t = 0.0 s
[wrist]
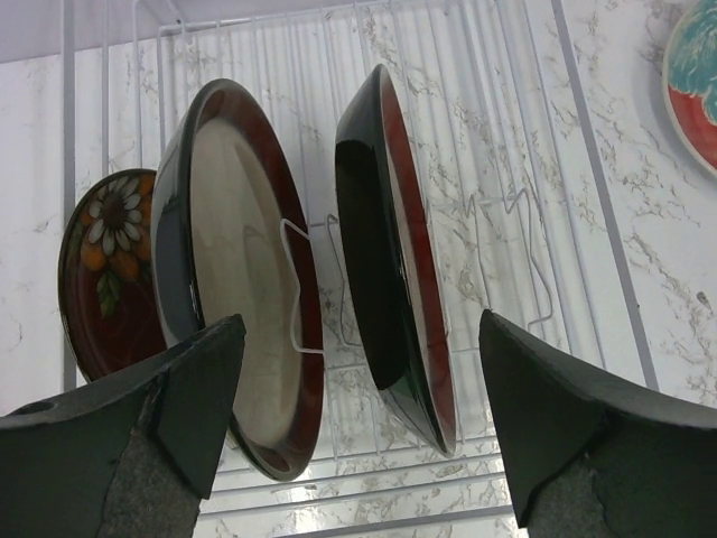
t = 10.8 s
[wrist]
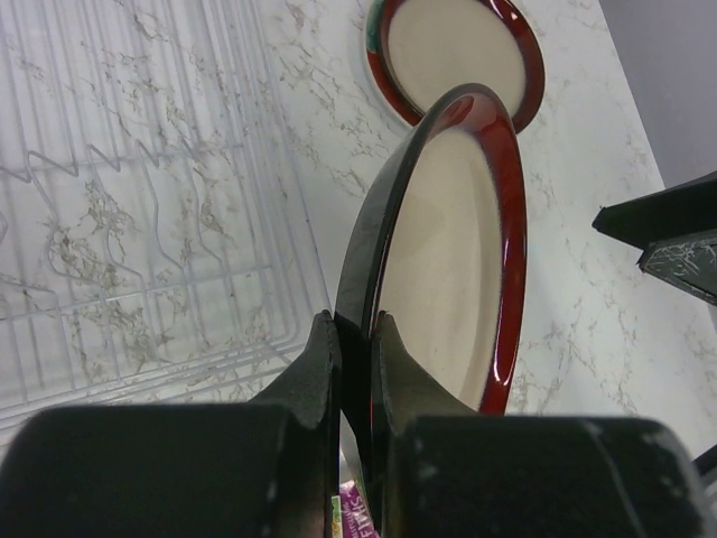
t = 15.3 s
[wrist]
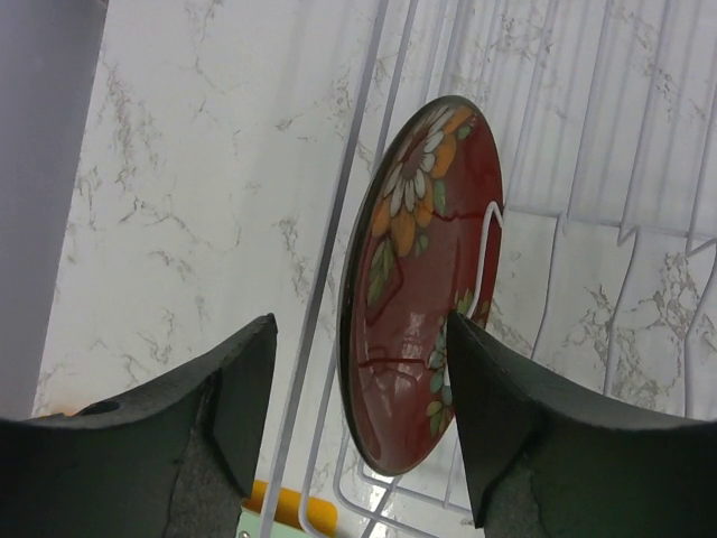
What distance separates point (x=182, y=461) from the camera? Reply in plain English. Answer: It's 7.3cm away.
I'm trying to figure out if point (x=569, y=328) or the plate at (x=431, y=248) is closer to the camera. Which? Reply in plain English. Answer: The plate at (x=431, y=248).
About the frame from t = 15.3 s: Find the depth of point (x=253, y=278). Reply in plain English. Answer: Point (x=253, y=278) sits about 30.7cm away.
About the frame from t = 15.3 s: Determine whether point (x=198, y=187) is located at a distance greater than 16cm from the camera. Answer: yep
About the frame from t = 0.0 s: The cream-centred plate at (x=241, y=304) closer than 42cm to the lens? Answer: yep
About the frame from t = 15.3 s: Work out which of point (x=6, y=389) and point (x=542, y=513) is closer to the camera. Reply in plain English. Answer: Point (x=542, y=513) is in front.
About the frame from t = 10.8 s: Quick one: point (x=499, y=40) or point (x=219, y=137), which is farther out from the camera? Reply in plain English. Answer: Point (x=499, y=40), it's more distant.
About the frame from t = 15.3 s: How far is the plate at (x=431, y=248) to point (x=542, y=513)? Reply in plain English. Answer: ~13.3cm
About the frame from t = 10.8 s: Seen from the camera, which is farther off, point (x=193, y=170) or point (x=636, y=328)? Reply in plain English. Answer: Point (x=636, y=328) is farther.
